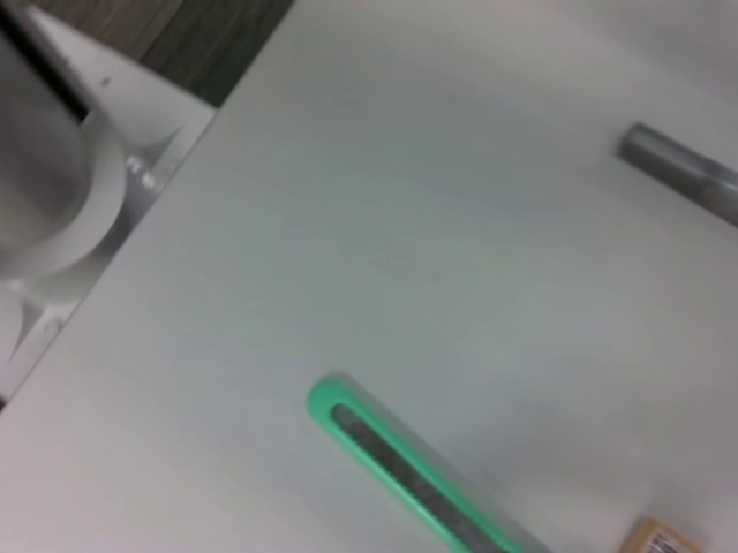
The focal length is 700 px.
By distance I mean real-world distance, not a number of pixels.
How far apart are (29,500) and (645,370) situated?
8.41 inches

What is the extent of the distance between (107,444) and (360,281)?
102 mm

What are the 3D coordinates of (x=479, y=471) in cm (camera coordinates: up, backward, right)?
(-6.6, -23.8, 3.5)

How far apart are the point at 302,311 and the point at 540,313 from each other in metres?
0.085

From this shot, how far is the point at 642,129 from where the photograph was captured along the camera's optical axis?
0.257 metres

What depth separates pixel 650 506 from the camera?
236 mm

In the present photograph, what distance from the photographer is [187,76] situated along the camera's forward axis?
2.703ft

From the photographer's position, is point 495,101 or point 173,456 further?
point 495,101

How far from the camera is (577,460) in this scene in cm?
23.9

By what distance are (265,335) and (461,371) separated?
7.0cm

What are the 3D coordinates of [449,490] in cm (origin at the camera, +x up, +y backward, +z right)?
(-6.9, -22.9, 2.4)

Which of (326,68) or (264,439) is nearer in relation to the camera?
(264,439)

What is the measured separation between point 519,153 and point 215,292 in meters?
0.124

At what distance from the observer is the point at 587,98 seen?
0.890ft

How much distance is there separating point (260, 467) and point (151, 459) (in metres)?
0.036

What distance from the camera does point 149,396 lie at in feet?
0.793

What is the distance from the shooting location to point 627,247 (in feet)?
0.844

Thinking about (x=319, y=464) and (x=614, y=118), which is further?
(x=614, y=118)

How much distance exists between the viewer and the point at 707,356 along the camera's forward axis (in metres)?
0.248

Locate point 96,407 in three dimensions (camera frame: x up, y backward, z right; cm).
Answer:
(-4.4, -24.0, -9.6)

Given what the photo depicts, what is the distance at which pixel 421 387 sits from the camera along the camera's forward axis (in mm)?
244
